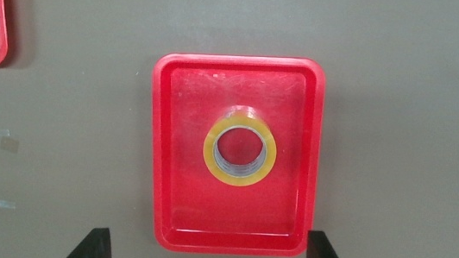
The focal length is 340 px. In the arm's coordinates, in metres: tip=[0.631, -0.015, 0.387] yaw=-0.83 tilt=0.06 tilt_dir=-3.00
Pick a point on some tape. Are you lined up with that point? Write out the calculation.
Tape: pixel (236, 175)
Spot straight below the gripper: (231, 120)
Error right in the image ≈ 0.005 m
Error up in the image ≈ -0.089 m
Image right, in the arm's axes = (cos(yaw), sin(yaw)) = (cos(-0.83), sin(-0.83)) = (0.675, -0.738)
Image up, in the arm's axes = (-sin(yaw), cos(yaw)) = (0.738, 0.675)
Move = error right × image right + error up × image up = 0.005 × (0.675, -0.738) + (-0.089) × (0.738, 0.675) = (-0.062, -0.064) m
Goal = tip + move = (0.631, -0.015) + (-0.062, -0.064) = (0.569, -0.079) m
Length of the move = √((-0.062)² + (-0.064)²) = 0.089 m
Lined up (within 0.02 m)? 0.089 ≥ 0.02, so no
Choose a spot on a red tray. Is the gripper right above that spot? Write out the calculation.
Red tray: pixel (206, 214)
Spot straight below the gripper: (231, 120)
Error right in the image ≈ -0.049 m
Error up in the image ≈ -0.178 m
Image right, in the arm's axes = (cos(yaw), sin(yaw)) = (cos(-0.83), sin(-0.83)) = (0.675, -0.738)
Image up, in the arm's axes = (-sin(yaw), cos(yaw)) = (0.738, 0.675)
Move = error right × image right + error up × image up = -0.049 × (0.675, -0.738) + (-0.178) × (0.738, 0.675) = (-0.164, -0.084) m
Goal = tip + move = (0.631, -0.015) + (-0.164, -0.084) = (0.467, -0.099) m
Length of the move = √((-0.164)² + (-0.084)²) = 0.184 m
Lined up (within 0.02 m)? 0.184 ≥ 0.02, so no
